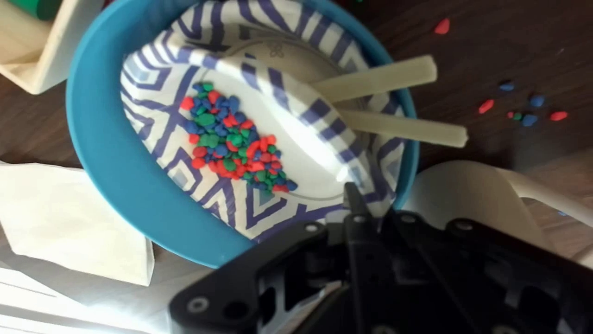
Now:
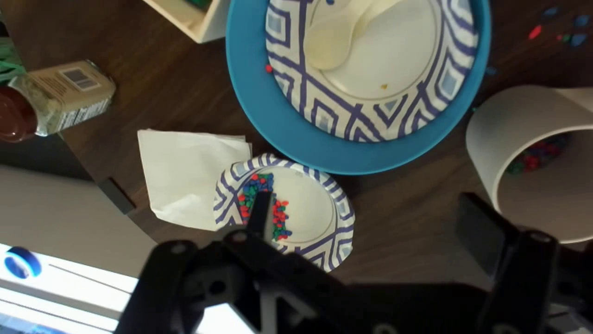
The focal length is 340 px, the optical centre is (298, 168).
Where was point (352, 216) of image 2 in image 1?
hidden
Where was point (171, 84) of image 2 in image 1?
[22, 107]
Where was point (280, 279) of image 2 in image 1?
on the gripper
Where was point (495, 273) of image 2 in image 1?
on the gripper
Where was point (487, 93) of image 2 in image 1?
[425, 161]
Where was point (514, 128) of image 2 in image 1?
hidden
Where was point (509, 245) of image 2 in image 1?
on the gripper
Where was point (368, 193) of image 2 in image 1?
hidden
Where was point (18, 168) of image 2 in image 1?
out of view
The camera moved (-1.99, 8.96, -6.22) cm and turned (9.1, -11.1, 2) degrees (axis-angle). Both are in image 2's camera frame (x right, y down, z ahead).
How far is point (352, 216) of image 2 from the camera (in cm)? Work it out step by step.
In image 1: hidden, so can't triangulate
Depth: about 32.3 cm
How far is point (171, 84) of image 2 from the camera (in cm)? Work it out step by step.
In image 1: (22, 107)
Lens distortion: small
Corrected for the turn = (22, 107) rotated by (-9.1, 11.1, -2) degrees = (119, 173)
Parallax in y = 173 - 84 = 89 px
Pixels from centre = 173 - 168 = 5 px
Depth = (focal length * move down - pixels from centre * move ahead) / parallax = (340 * 8.96 - 5 * (-6.22)) / 89 = (3046.4 - (-31.1)) / 89 = 3077.5 / 89 = 34.6 cm
